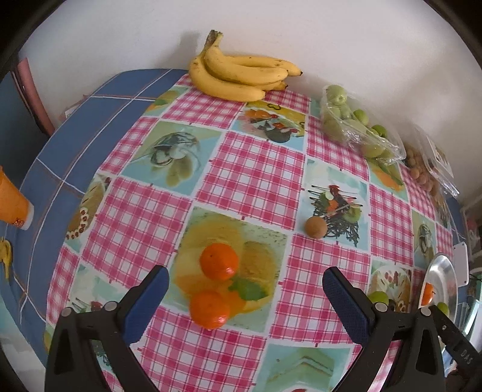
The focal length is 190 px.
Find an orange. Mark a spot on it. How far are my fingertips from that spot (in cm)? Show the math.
Where the fingertips would meet: at (243, 260), depth ≈ 13.1 cm
Orange: at (218, 260), depth ≈ 16.0 cm
Forward = object depth - fingertip depth = 16.0 - 13.1 = 2.9 cm
Right of the fingertips ≈ -2.2 cm
Down from the fingertips ≈ 0.8 cm
Distance = sqrt(forward^2 + right^2 + down^2) = sqrt(2.9^2 + (-2.2)^2 + 0.8^2) = 3.7 cm
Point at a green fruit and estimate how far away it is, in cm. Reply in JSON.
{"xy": [337, 96], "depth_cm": 25.9}
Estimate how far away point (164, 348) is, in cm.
14.1
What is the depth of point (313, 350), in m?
0.156
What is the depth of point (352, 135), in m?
0.247
